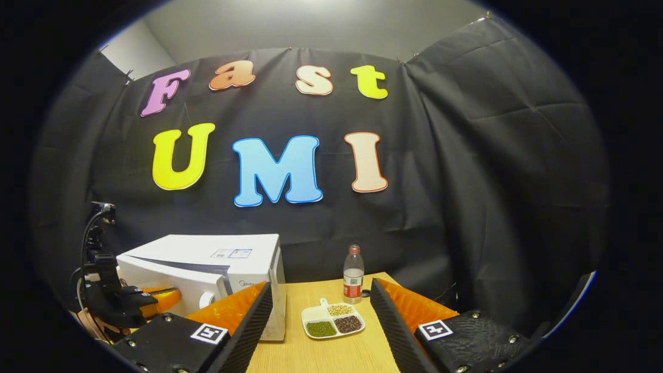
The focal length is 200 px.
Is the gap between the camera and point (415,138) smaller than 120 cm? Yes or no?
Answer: yes
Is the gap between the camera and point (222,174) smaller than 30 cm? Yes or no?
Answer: no
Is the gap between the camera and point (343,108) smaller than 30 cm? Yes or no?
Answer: no
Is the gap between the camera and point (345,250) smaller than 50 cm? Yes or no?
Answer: no
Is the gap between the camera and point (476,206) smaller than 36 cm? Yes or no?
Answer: no
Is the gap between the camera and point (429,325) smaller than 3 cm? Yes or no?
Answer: no
